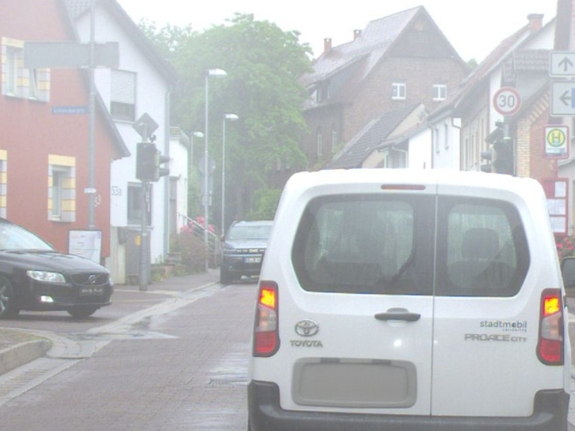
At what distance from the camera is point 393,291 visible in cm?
1232

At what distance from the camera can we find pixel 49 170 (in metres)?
49.4

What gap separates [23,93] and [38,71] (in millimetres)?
1056

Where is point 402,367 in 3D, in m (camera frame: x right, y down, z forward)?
(0.60, 0.79, 12.27)

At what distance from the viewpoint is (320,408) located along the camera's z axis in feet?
40.6

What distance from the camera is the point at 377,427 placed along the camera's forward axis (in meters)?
12.3

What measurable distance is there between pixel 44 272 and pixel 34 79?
16.3m

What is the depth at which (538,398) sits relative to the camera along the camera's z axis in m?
12.3

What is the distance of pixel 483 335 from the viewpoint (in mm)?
12251

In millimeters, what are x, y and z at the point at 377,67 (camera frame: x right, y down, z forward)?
(461, -760, 12133)

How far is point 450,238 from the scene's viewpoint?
40.1ft

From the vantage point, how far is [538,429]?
12.3m

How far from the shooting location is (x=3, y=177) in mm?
47703

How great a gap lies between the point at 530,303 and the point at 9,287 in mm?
22335

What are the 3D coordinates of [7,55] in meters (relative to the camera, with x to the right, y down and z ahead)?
(-5.63, -3.20, 47.82)
